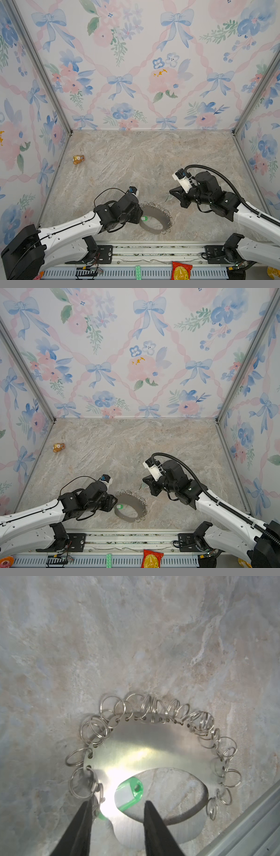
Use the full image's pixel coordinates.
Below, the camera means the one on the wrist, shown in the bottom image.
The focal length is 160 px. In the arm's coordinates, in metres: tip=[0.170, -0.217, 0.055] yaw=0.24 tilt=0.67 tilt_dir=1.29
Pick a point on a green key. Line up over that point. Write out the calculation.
Green key: pixel (131, 794)
Spot straight below the gripper: (98, 784)
Error right in the picture ≈ 0.031 m
Error up in the picture ≈ -0.013 m
Picture right, in the arm's axes = (cos(yaw), sin(yaw)) = (cos(0.24), sin(0.24)) = (0.971, 0.238)
Picture up, in the arm's axes = (-sin(yaw), cos(yaw)) = (-0.238, 0.971)
Move = error right × picture right + error up × picture up = 0.031 × (0.971, 0.238) + (-0.013) × (-0.238, 0.971) = (0.033, -0.005) m
Goal = tip + move = (0.170, -0.217) + (0.033, -0.005) = (0.203, -0.222) m
Length of the move = √(0.033² + (-0.005)²) = 0.033 m
Already lined up (within 0.02 m)? 0.033 ≥ 0.02, so no
